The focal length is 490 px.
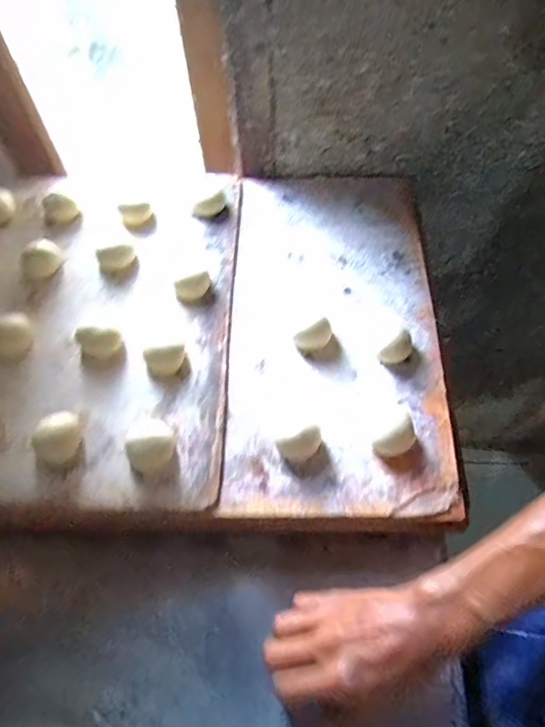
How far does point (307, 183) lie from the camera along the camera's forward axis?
25.21 inches

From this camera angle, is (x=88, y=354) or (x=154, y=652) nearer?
(x=154, y=652)

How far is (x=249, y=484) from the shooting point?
44.5 centimetres

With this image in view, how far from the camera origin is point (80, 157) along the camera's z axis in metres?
0.739

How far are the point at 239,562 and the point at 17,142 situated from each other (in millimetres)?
635

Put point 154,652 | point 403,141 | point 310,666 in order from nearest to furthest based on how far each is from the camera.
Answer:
point 310,666
point 154,652
point 403,141

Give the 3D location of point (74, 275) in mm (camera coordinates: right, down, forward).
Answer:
(-227, -101, 565)

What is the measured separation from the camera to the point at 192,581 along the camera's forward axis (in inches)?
17.84

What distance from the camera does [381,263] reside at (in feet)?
1.838

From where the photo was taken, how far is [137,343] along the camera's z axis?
20.19 inches

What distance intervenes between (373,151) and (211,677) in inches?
23.29

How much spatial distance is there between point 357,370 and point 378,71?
1.087 feet

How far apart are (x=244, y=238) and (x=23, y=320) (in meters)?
0.263

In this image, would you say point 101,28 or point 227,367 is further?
point 101,28

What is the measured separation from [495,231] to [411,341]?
31.2 cm

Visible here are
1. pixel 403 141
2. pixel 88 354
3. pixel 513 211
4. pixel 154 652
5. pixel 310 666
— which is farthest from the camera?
pixel 513 211

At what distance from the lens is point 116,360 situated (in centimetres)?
50.1

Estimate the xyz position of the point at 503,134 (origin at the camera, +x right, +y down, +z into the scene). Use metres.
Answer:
(0.279, -0.277, 0.594)

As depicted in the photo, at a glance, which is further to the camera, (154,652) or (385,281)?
(385,281)

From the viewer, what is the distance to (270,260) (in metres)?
0.571

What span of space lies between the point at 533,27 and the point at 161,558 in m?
0.629

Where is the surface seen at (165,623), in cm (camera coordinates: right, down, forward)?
(-9.6, 23.2, 44.0)

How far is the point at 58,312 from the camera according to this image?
538 millimetres
